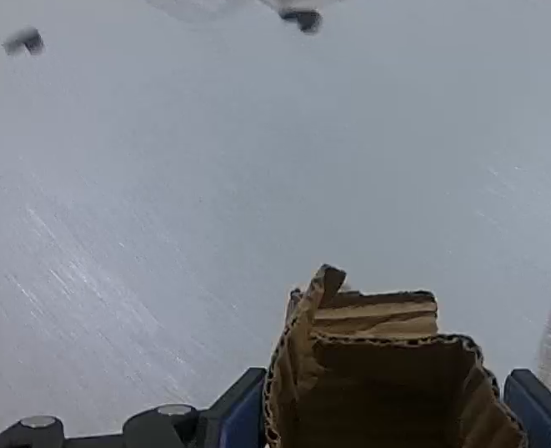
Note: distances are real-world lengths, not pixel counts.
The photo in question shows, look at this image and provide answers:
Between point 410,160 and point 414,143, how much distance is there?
0.50 inches

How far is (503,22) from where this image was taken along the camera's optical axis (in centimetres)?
39.9

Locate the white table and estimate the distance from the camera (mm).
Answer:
(58,172), 287 mm

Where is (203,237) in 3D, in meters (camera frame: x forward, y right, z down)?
(0.269, -0.031, 0.006)

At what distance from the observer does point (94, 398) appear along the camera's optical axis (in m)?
0.219

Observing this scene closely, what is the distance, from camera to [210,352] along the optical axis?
0.235 metres

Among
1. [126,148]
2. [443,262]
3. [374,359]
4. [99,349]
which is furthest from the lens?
[126,148]

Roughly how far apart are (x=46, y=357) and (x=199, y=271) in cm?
7.3

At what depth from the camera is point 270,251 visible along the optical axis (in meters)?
0.266

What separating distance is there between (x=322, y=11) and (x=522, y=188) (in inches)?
6.93

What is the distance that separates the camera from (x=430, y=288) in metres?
0.259

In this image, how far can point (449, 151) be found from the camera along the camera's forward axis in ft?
1.022

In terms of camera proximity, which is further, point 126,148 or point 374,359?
point 126,148

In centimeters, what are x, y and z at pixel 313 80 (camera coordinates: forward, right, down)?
(34.0, 2.0, -7.9)

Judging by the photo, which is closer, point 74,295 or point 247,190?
point 74,295

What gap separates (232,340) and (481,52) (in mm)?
252

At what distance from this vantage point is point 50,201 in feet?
0.906

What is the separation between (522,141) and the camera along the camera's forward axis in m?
0.322
